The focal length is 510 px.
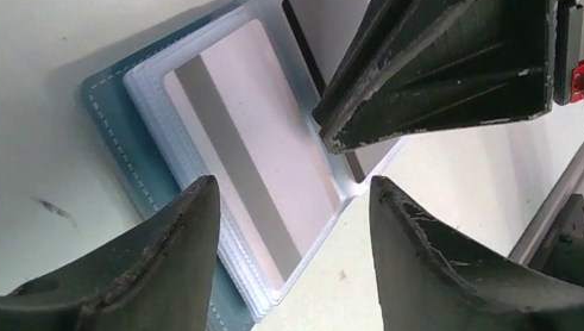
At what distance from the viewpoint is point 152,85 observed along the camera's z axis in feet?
0.49

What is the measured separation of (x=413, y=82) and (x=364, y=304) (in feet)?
0.39

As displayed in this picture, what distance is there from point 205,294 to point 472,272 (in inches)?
2.65

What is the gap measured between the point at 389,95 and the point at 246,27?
2.24 inches

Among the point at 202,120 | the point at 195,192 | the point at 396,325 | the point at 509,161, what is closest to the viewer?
the point at 396,325

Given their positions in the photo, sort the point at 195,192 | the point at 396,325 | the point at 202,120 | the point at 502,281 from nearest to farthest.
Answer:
the point at 502,281 → the point at 396,325 → the point at 195,192 → the point at 202,120

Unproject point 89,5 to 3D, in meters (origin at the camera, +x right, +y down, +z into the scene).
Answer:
(-0.061, -0.048, 0.150)

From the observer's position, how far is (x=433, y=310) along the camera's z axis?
0.08 metres

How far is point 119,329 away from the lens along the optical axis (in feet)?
0.22

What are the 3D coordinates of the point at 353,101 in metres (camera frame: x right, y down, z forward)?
(0.022, -0.023, 0.178)

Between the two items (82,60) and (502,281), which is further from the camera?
(82,60)

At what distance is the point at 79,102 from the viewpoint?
0.486ft

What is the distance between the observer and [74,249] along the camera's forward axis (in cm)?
14.7

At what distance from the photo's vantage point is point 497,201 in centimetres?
37.2

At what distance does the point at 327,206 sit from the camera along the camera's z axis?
0.21 meters

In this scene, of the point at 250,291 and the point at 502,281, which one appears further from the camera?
the point at 250,291

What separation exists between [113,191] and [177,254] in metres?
0.07

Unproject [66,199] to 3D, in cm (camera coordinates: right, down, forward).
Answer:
(-6.3, 0.9, 14.5)

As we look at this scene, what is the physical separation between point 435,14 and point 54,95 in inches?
4.38

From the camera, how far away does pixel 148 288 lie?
79 mm

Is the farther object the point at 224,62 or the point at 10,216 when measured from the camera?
the point at 224,62

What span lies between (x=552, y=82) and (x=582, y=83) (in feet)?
0.04

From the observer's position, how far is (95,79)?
14.8 centimetres
